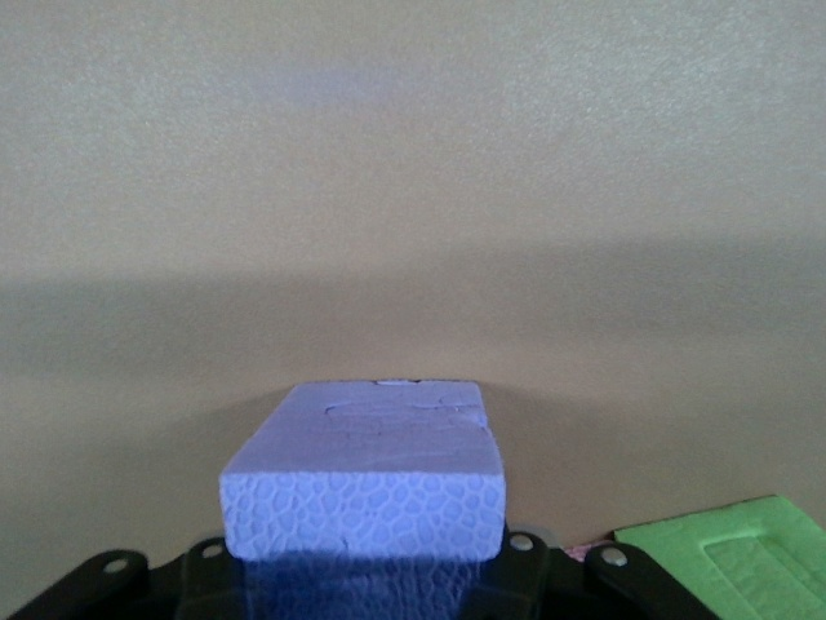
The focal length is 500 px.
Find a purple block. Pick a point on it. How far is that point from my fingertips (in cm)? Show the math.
Where the fingertips would meet: at (383, 494), depth ≈ 16.4 cm
Purple block: at (359, 468), depth ≈ 10.1 cm
Forward = object depth - fingertip depth = 10.1 - 16.4 = -6.3 cm
Right of the fingertips ≈ -0.1 cm
Down from the fingertips ≈ -2.8 cm
Distance = sqrt(forward^2 + right^2 + down^2) = sqrt((-6.3)^2 + (-0.1)^2 + (-2.8)^2) = 6.9 cm
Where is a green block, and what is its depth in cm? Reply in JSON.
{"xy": [750, 558], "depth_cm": 15.1}
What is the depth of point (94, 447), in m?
0.163
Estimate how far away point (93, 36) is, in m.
0.136
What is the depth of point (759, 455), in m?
0.170
